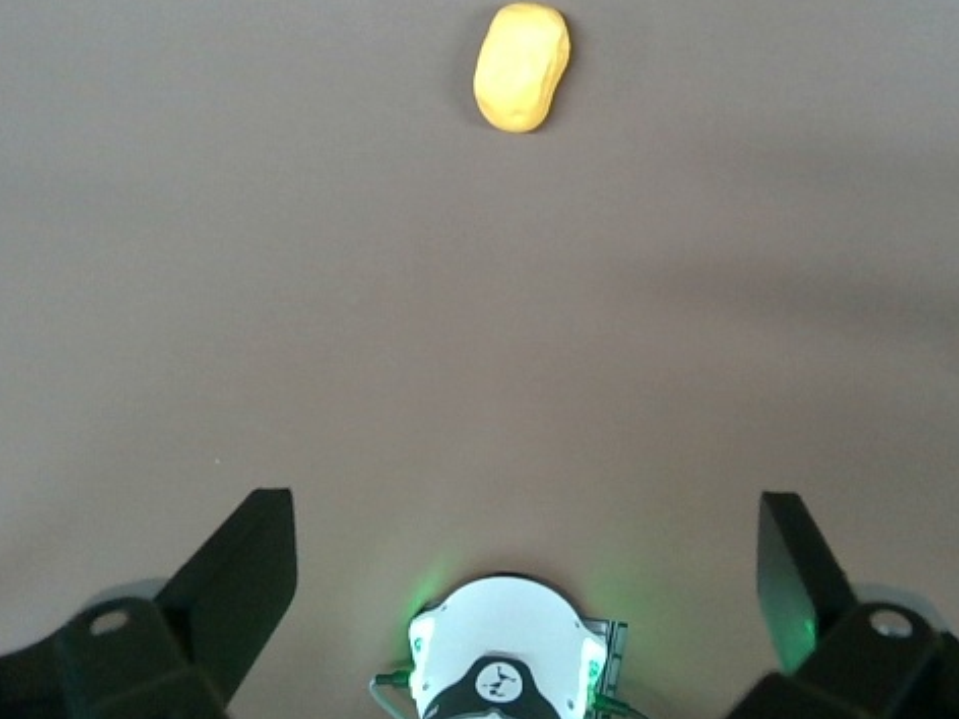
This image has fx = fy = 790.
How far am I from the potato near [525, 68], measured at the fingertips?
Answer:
0.434m
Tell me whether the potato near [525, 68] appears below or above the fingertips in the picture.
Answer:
above
